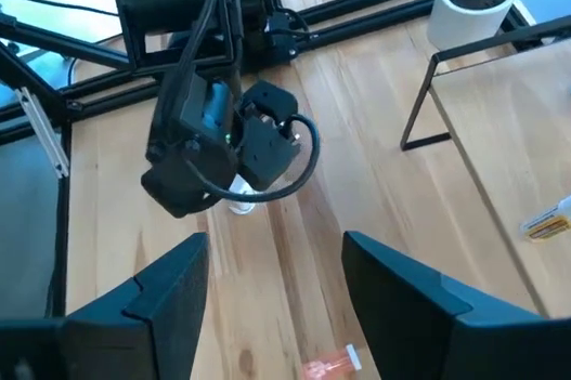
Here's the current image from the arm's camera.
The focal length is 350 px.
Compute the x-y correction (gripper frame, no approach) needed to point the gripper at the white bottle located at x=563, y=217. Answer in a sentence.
The sideways and vertical offset from the gripper's axis to the white bottle located at x=563, y=217 is 20.0 cm to the right and 4.5 cm down.
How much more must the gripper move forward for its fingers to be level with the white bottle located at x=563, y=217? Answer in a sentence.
The gripper's remaining advance to be level with the white bottle located at x=563, y=217 is 11.3 cm.
